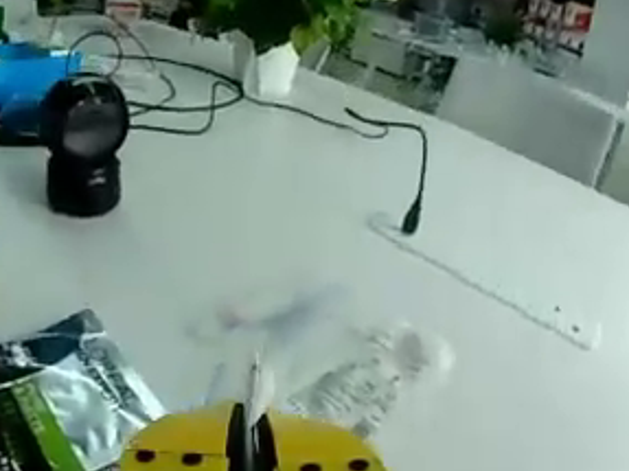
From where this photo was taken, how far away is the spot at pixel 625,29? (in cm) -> ~389.5 cm.
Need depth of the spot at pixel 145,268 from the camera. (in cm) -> ~38.5 cm.
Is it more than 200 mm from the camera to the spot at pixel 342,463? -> No.
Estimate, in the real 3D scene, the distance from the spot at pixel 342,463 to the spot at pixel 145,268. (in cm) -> ~33.6 cm.
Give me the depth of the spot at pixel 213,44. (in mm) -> ~1345 mm.
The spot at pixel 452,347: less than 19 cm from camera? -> No.
